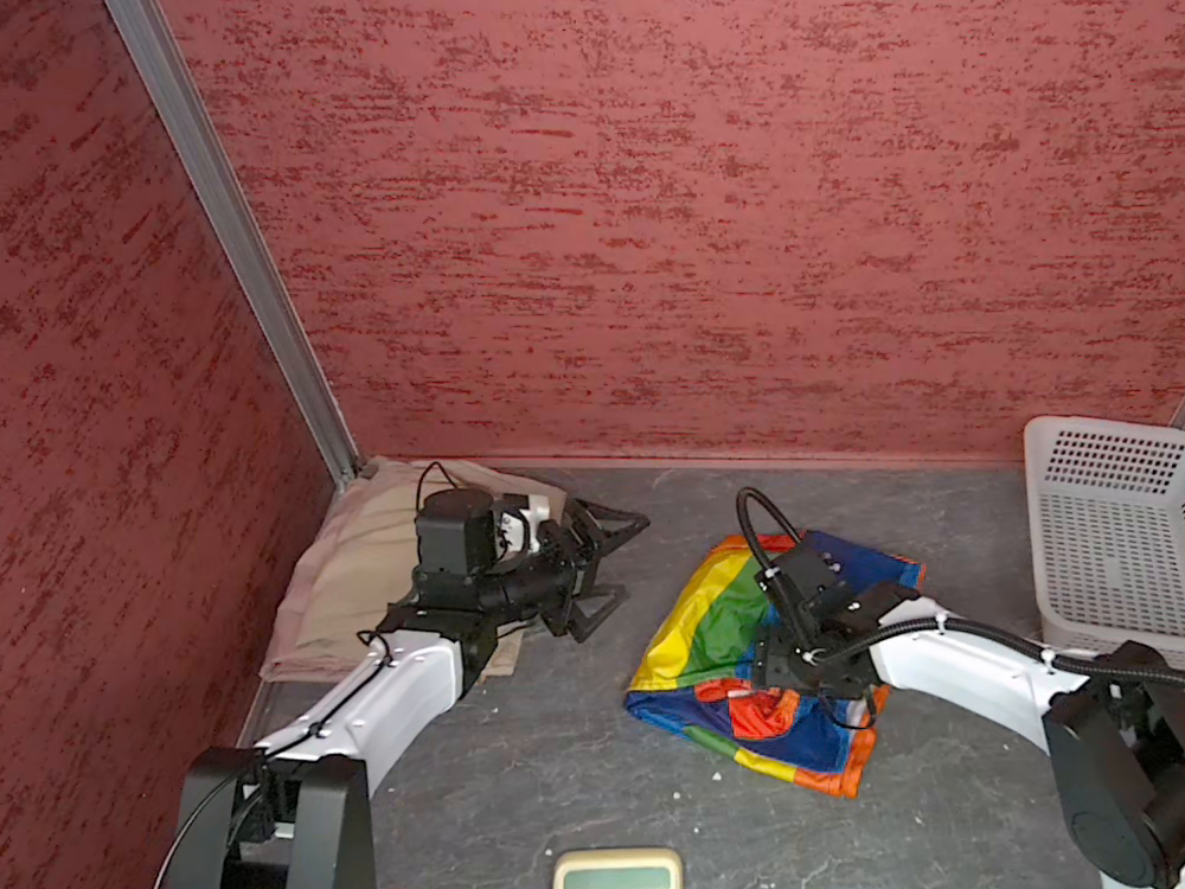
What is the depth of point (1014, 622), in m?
1.08
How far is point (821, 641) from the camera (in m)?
0.71
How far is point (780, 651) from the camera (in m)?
0.88
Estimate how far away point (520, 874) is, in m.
0.87
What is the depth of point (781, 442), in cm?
125.8
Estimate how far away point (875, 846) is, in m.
0.89
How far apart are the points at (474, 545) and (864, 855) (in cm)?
50.5
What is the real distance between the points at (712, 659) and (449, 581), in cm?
37.5
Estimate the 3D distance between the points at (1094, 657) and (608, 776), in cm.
55.8
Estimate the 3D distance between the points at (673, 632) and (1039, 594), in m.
0.42
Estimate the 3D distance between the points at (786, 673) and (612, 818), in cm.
24.5
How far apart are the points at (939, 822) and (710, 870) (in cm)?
24.8
